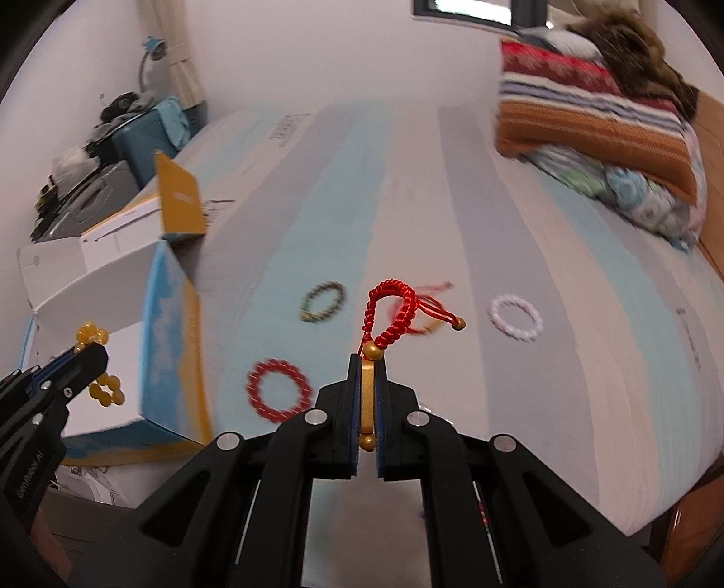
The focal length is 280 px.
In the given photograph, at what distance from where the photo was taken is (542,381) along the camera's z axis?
0.888ft

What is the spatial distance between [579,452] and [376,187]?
0.58m

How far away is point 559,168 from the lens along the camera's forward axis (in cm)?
61.5

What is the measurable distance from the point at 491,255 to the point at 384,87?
922mm

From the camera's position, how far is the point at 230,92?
2.989 ft

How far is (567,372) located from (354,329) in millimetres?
275

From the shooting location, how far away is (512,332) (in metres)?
0.31

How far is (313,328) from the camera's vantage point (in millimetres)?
329

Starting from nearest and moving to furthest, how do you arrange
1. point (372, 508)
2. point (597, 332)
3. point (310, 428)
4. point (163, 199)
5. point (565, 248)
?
point (310, 428), point (372, 508), point (163, 199), point (597, 332), point (565, 248)

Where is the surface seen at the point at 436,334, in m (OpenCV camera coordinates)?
(0.079, 0.047, 0.318)

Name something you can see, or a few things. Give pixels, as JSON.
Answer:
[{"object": "red braided bracelet", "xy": [392, 312]}]

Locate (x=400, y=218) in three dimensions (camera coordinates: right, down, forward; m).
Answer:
(0.056, -0.135, 0.480)

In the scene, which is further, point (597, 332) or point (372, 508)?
point (597, 332)

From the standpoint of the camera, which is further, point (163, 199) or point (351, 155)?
point (351, 155)

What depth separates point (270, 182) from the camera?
23.69 inches

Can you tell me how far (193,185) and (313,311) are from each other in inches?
14.11

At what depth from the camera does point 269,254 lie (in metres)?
0.42

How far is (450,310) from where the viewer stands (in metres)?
0.34
